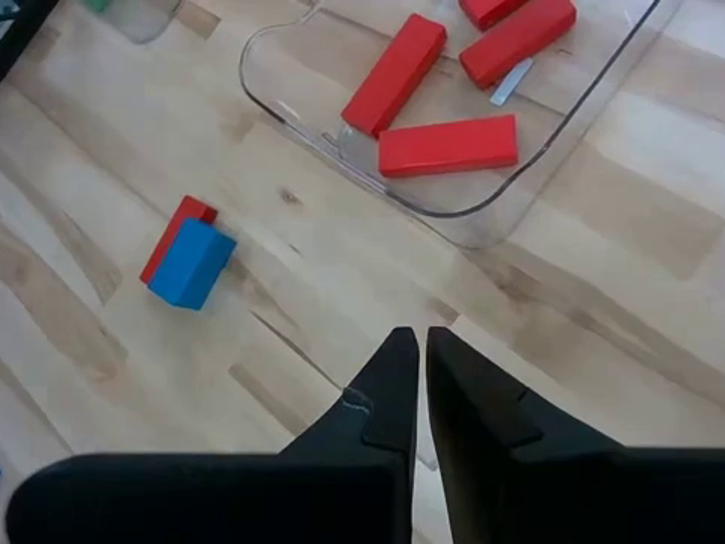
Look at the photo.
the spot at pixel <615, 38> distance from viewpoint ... 12 in
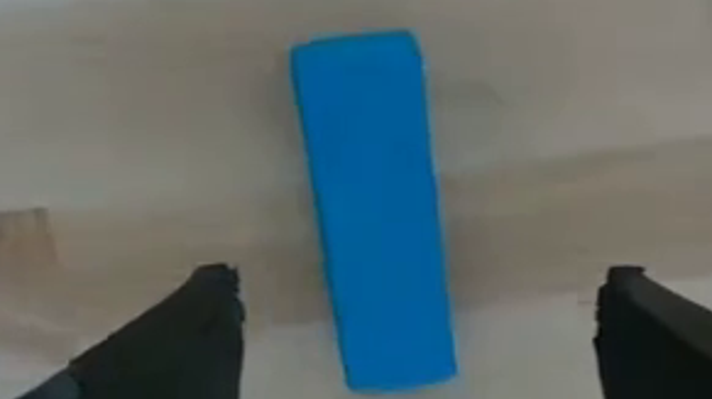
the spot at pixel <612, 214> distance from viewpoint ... 7 in
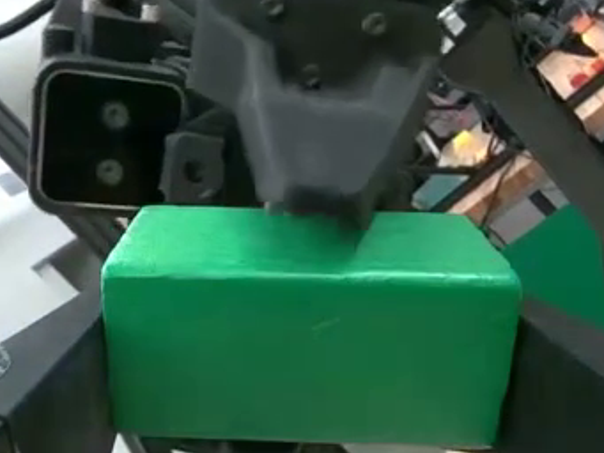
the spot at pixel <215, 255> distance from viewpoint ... 3 in
